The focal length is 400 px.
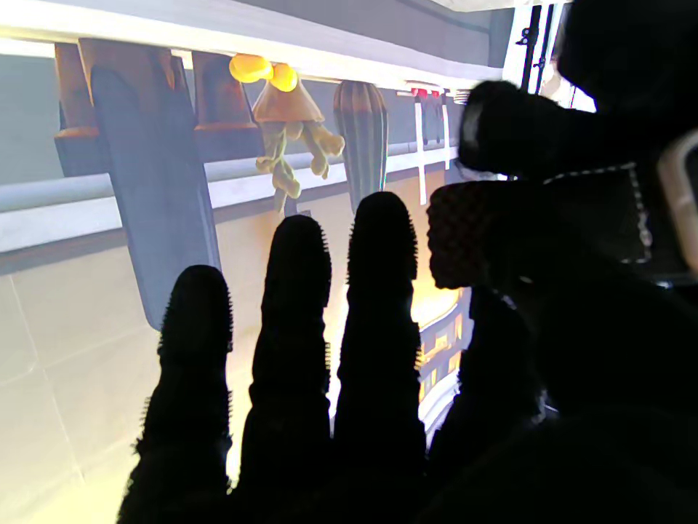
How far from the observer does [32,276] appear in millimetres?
293

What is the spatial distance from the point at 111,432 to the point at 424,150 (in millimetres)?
659

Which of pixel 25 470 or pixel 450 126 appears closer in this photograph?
pixel 25 470

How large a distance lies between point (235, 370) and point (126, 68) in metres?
0.321

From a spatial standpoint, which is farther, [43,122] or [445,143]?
[445,143]

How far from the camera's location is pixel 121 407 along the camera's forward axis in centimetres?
35.8

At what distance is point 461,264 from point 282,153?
40.3 centimetres

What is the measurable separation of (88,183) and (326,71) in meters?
0.331

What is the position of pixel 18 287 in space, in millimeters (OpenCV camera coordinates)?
(-242, 18, 287)

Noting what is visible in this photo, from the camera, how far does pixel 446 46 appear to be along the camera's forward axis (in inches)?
31.22

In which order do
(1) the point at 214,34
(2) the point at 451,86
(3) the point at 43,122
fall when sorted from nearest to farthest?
(3) the point at 43,122 → (1) the point at 214,34 → (2) the point at 451,86

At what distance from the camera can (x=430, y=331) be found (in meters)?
0.927

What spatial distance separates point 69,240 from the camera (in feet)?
1.016

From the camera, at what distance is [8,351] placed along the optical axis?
0.287 meters

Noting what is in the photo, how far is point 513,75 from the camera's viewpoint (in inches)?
42.31

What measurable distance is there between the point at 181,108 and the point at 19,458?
1.039ft

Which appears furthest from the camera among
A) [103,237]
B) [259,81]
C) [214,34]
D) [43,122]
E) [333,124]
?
[333,124]

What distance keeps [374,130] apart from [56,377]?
1.674 ft

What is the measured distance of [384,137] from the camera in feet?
2.132

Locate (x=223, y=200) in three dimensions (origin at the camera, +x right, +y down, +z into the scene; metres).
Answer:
(-0.131, -0.064, 0.416)

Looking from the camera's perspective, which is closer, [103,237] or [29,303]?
[29,303]

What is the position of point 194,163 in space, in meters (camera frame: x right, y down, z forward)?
(-0.150, -0.096, 0.385)

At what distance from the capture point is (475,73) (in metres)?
0.912
